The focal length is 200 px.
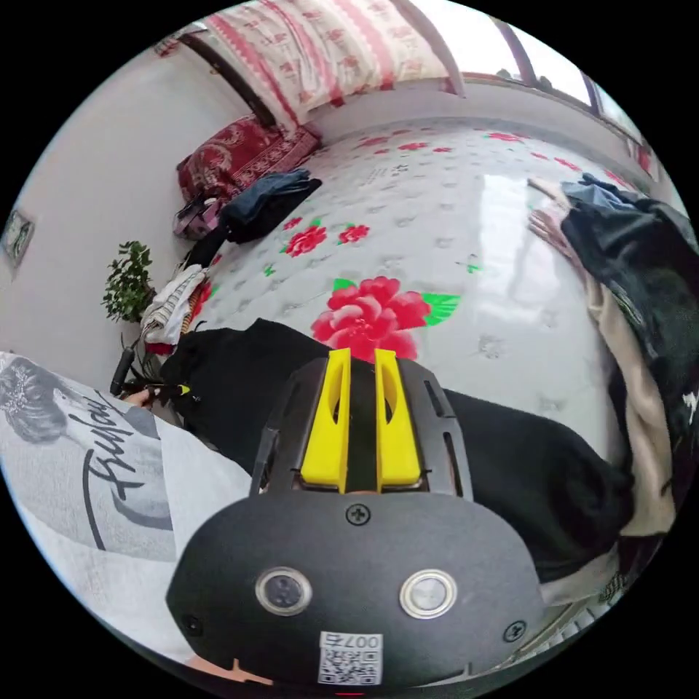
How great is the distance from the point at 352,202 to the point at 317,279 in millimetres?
365

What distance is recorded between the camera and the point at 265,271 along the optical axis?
605 mm

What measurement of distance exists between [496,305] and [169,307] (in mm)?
1018

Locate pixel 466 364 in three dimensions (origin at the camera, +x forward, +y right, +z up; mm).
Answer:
(273, 175, -12)

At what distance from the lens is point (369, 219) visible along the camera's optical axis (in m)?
0.507

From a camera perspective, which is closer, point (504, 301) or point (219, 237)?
point (504, 301)

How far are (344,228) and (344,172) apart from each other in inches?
22.76

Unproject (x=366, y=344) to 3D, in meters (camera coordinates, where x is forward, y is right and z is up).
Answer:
(0.350, 0.033, 0.020)

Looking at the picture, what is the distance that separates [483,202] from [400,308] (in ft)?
1.386

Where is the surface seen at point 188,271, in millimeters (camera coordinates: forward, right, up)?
(735, -736, 388)

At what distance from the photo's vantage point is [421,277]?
1.190 ft

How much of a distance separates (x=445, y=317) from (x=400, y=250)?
0.201 m

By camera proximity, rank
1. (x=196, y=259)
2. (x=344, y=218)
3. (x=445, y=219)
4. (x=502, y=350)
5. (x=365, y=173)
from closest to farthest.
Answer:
(x=502, y=350) → (x=445, y=219) → (x=344, y=218) → (x=365, y=173) → (x=196, y=259)

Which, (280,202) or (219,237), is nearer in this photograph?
(280,202)

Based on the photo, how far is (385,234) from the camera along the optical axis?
0.453m

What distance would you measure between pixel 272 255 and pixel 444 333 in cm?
60.8

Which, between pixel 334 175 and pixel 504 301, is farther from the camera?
pixel 334 175

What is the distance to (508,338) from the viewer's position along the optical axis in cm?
25.8

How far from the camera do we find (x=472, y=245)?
0.346 m

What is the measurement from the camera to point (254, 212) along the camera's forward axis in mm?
597

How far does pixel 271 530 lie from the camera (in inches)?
1.55

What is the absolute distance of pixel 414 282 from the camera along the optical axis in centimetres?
36.4

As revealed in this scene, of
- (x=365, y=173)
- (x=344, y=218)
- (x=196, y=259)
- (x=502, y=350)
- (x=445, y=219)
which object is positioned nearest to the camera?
(x=502, y=350)
